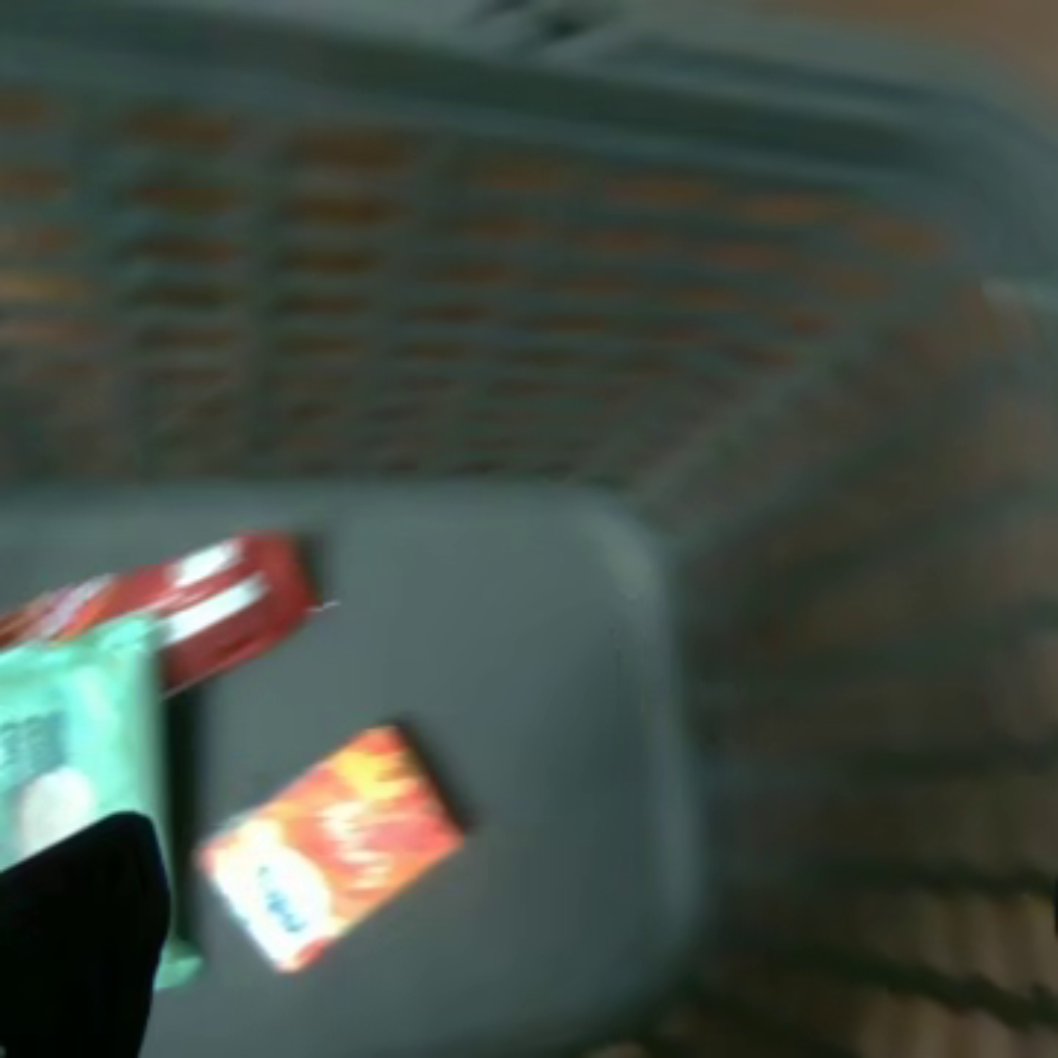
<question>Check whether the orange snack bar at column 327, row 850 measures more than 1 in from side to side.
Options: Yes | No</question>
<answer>Yes</answer>
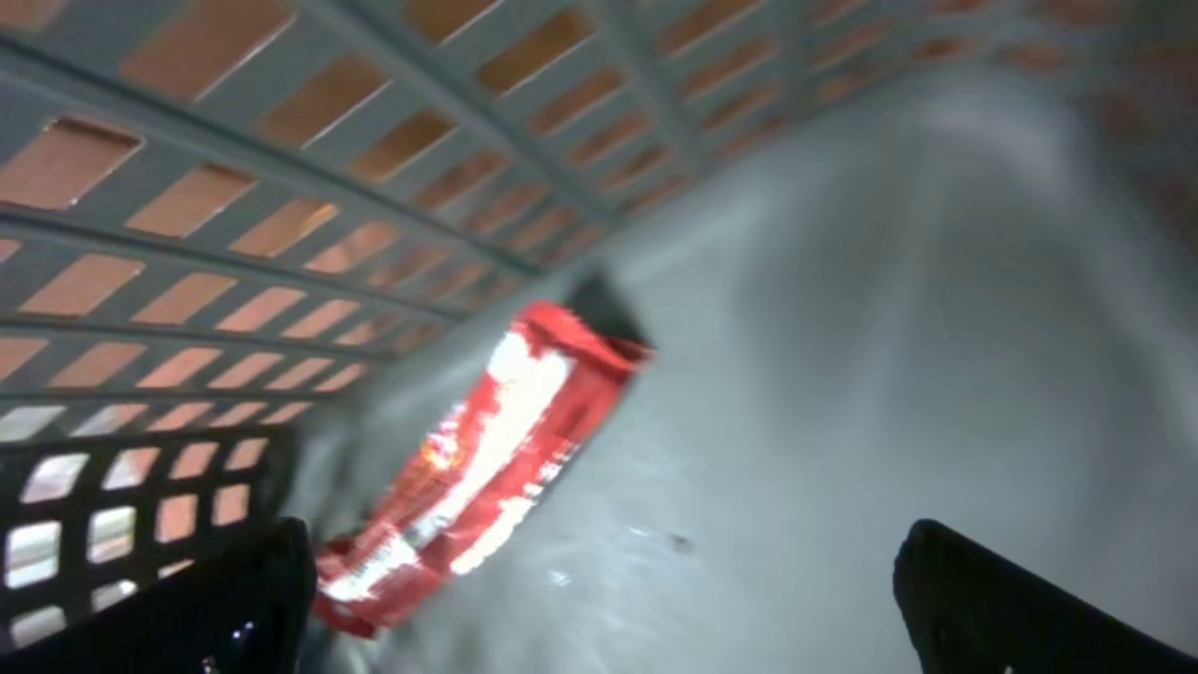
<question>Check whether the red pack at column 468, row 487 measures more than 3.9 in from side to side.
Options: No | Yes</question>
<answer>No</answer>
